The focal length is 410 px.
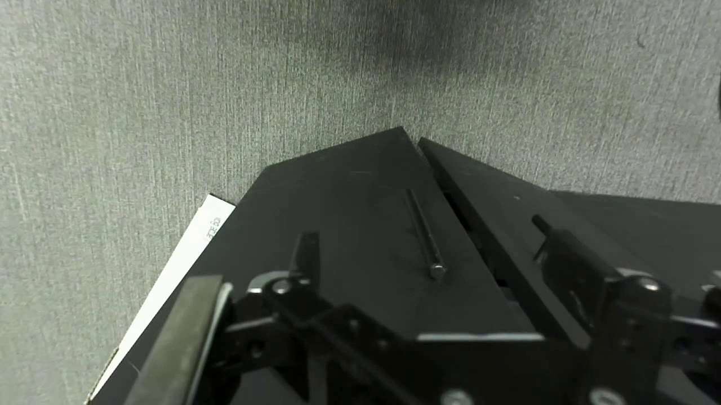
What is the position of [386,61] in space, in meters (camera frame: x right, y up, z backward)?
(0.027, 0.168, -0.484)

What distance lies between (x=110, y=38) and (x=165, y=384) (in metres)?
0.53

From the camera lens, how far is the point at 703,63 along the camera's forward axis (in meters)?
0.48

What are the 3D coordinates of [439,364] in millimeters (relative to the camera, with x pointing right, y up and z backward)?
(15, -31, -80)

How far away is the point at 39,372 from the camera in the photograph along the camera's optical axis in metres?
0.64

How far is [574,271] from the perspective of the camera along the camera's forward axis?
139 millimetres

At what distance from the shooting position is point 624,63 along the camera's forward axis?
47.9 centimetres

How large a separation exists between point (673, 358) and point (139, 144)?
56.2cm

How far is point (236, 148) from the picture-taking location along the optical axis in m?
0.52

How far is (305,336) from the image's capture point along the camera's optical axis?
95 millimetres

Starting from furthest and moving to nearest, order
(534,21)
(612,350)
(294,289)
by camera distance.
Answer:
(534,21), (294,289), (612,350)

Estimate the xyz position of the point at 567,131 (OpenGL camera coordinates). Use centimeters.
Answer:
(24.9, 8.9, -50.4)

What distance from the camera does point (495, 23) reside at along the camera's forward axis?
46.8cm

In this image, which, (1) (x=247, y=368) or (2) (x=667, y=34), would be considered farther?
(2) (x=667, y=34)

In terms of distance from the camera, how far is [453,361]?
0.09 m

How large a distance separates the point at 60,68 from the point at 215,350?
0.55m

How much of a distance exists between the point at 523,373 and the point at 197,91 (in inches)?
19.94

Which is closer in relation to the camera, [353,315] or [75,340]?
[353,315]

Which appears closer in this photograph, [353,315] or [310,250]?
[353,315]

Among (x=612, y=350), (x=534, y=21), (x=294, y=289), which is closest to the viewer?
(x=612, y=350)

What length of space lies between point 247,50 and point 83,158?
0.845 feet

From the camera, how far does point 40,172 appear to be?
535 mm

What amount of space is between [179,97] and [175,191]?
123 millimetres
